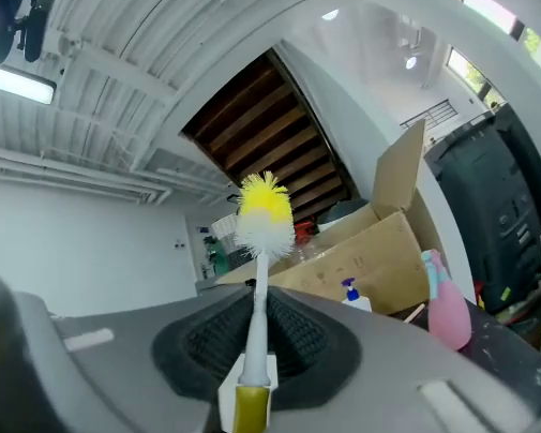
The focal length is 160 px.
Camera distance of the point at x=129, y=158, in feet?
5.2 ft
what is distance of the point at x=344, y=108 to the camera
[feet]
2.9 ft
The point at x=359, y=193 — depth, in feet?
7.5 ft
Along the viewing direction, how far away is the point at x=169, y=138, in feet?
5.0 ft
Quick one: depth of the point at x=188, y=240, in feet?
8.9 ft
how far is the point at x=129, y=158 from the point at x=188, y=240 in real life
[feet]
5.5 ft
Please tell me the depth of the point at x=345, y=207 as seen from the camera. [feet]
4.4 ft
